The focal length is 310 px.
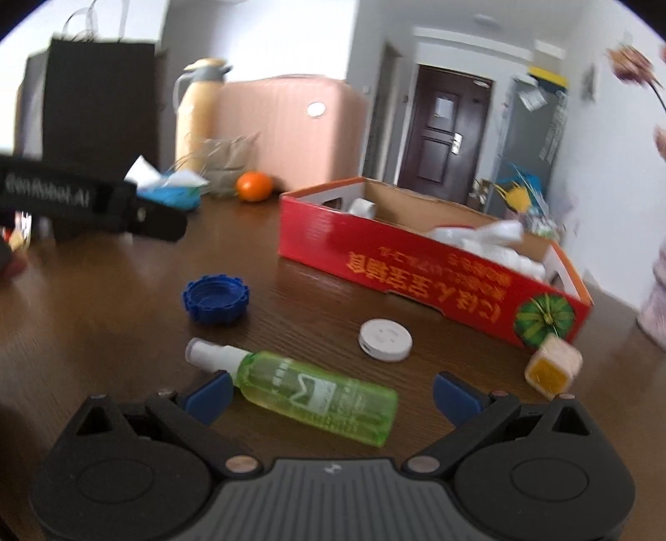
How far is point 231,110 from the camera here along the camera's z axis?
0.520m

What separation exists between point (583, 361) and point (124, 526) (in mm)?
382

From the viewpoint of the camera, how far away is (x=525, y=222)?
180.1 centimetres

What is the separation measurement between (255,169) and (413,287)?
1.444 feet

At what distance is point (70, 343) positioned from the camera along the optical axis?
0.180 metres

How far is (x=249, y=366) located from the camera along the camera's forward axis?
0.153 metres

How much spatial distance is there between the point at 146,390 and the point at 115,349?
5.3 cm

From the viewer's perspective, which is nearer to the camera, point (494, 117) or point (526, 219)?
point (526, 219)

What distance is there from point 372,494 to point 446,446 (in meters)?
0.024

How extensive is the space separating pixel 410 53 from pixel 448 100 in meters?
0.908

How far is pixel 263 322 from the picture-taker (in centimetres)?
24.6

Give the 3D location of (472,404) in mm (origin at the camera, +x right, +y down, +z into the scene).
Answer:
(46, 35, 92)

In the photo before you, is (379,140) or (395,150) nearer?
(379,140)

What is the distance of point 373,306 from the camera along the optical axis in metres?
0.288

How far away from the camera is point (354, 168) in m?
0.594

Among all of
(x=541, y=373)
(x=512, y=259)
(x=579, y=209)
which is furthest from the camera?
(x=579, y=209)

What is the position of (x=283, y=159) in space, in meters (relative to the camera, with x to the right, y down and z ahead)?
(-0.096, -0.265, 0.534)

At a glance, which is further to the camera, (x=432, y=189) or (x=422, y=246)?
(x=432, y=189)

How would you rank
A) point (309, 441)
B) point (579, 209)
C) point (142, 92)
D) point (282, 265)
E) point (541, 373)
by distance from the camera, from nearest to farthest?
point (309, 441) → point (541, 373) → point (282, 265) → point (142, 92) → point (579, 209)

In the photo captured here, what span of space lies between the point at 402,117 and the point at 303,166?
429.1 centimetres

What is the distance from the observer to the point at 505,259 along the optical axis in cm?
25.6

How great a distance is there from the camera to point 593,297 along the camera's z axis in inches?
16.37

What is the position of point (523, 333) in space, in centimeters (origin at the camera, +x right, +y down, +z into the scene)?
(17.6, 3.0, 25.0)
